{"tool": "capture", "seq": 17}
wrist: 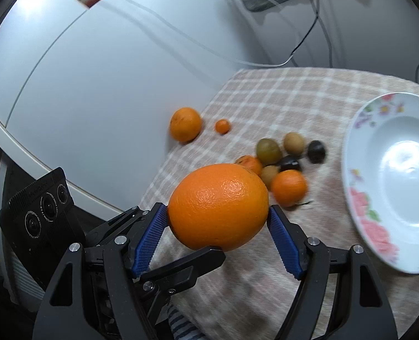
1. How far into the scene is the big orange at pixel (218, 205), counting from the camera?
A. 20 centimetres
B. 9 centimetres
B
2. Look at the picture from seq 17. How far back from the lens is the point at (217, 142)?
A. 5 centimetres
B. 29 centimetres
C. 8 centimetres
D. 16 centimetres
B
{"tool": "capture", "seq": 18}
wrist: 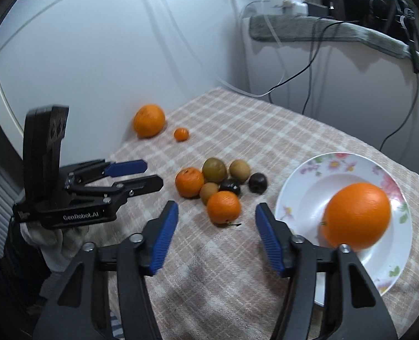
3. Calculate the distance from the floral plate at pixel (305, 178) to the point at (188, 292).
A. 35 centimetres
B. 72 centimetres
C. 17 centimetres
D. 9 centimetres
C
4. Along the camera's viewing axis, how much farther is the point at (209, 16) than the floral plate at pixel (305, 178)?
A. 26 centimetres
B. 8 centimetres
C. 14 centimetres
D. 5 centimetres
C
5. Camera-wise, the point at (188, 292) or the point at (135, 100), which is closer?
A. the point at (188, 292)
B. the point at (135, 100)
A
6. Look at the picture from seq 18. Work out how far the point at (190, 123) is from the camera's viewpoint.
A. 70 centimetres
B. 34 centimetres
B
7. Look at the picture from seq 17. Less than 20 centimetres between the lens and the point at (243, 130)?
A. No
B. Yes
A
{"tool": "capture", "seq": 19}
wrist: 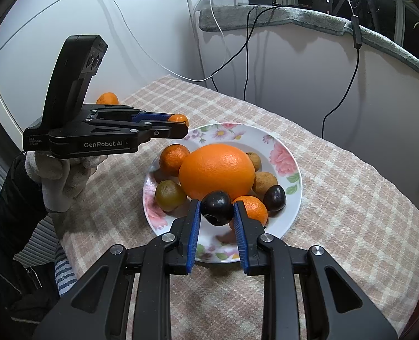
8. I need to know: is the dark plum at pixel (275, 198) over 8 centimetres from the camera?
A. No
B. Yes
B
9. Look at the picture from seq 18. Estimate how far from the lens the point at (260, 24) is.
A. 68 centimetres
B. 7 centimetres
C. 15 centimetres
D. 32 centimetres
D
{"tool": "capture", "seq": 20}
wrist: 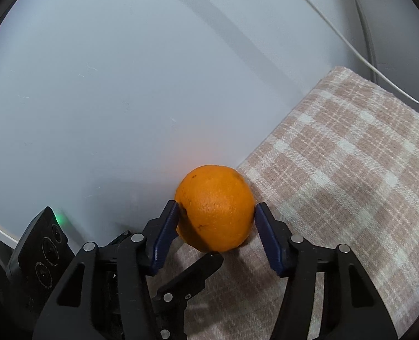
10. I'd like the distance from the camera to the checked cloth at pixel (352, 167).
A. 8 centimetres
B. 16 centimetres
A
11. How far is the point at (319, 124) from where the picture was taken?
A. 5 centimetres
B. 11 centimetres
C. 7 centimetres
B
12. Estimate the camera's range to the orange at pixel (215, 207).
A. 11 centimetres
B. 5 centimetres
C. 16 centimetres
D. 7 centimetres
A
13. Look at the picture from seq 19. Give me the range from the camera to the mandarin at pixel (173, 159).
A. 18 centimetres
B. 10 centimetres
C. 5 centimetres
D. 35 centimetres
A
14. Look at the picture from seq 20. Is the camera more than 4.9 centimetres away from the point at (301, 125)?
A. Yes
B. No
A
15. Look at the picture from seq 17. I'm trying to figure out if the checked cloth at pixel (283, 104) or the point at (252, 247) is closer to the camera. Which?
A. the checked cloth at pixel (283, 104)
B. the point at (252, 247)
B
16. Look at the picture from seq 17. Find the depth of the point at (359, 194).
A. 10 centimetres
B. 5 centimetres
A
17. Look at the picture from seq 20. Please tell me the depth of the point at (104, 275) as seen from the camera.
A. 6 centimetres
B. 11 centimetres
A
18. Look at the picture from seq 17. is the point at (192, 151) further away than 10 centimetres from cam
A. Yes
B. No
A
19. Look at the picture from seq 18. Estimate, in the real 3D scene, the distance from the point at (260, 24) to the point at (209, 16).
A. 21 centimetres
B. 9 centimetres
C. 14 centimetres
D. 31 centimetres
C
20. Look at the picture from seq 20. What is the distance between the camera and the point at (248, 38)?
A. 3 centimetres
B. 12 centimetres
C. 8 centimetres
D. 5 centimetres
C
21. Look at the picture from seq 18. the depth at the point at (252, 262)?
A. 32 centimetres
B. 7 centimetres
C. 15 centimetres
C
